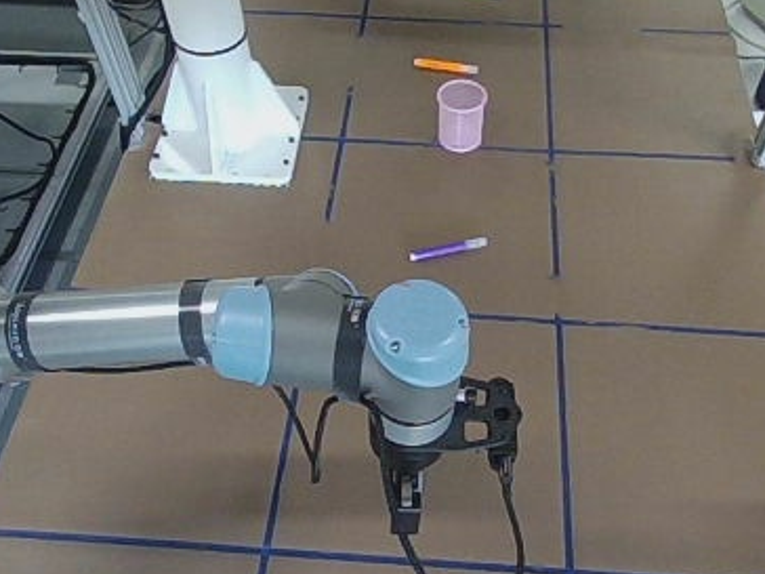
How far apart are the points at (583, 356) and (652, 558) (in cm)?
32.0
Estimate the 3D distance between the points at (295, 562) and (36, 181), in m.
1.925
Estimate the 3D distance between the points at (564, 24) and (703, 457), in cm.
104.8
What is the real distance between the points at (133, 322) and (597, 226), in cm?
88.9
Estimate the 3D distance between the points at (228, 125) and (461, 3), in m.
0.690
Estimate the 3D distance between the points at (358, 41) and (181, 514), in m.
1.084
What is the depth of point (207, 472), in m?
1.090
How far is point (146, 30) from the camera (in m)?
1.342
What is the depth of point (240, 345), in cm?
57.8
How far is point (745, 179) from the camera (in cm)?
142.4
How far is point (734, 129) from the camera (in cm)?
150.3
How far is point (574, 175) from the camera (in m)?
1.437
